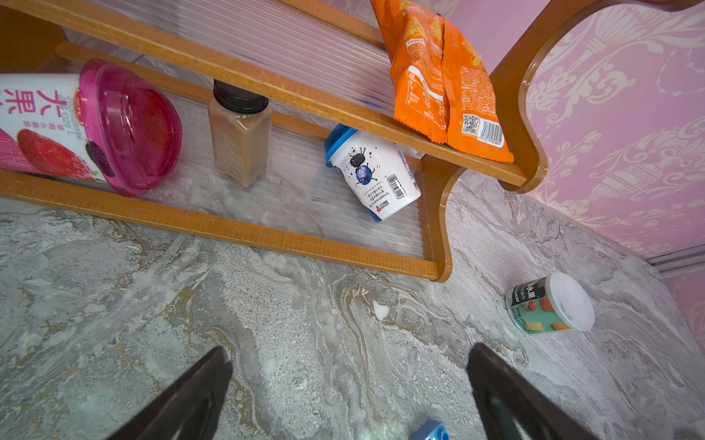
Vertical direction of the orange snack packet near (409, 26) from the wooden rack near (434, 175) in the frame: up
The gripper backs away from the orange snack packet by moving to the left.
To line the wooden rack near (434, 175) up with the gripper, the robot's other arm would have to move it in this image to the left.
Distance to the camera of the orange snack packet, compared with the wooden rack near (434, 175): closer.
